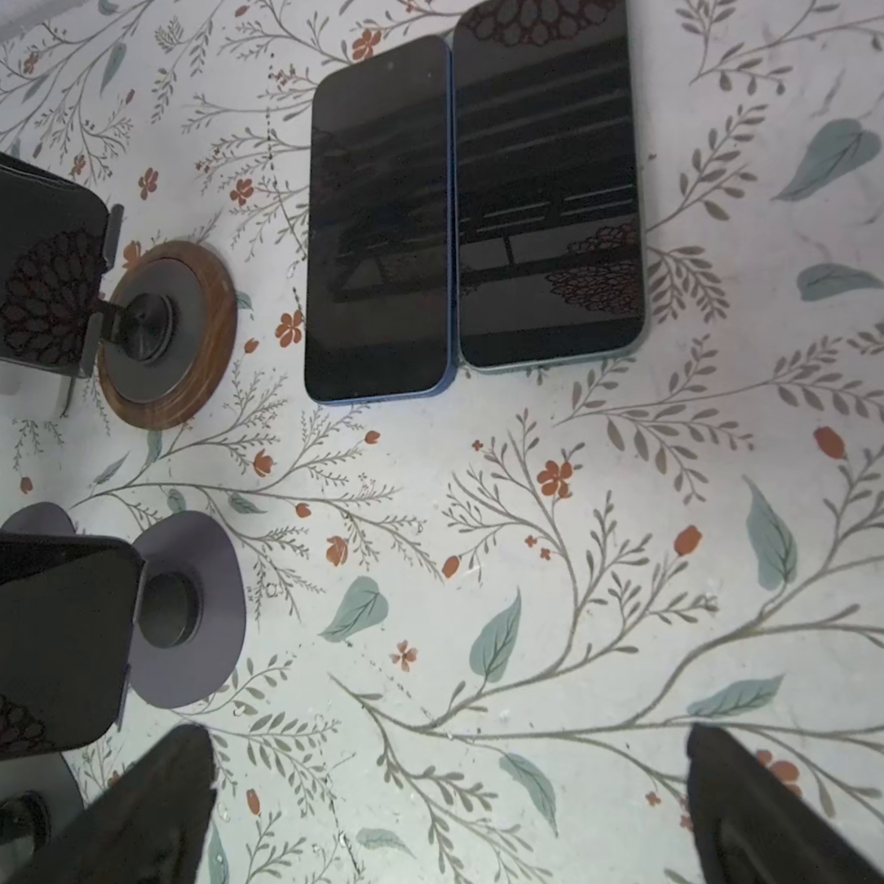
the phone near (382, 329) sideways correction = left by 1.0 inches
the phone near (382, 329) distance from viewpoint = 9.0 inches
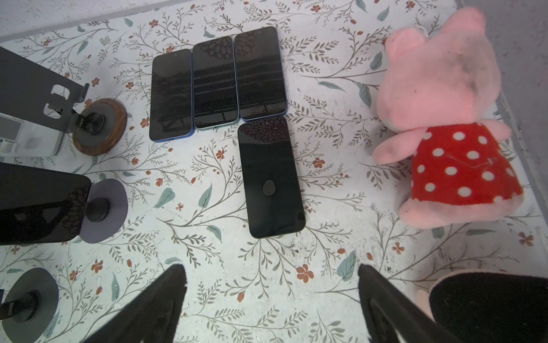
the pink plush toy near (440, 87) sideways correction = right by 6.2 inches
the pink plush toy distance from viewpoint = 6.9 inches
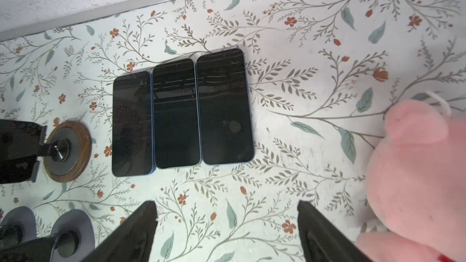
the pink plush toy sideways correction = right by 5.7 inches
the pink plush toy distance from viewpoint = 5.0 inches
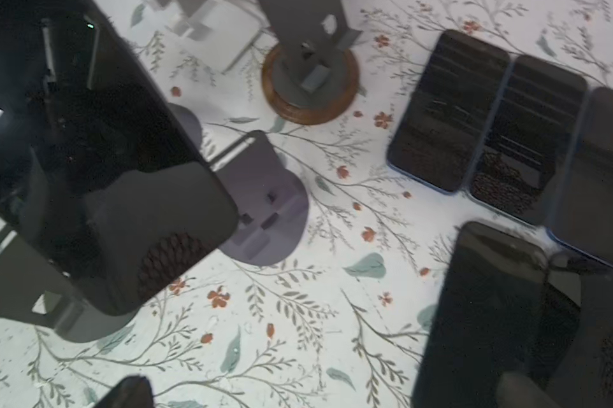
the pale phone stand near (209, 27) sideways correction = left by 4.3 inches
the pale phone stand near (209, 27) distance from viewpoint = 16.6 inches
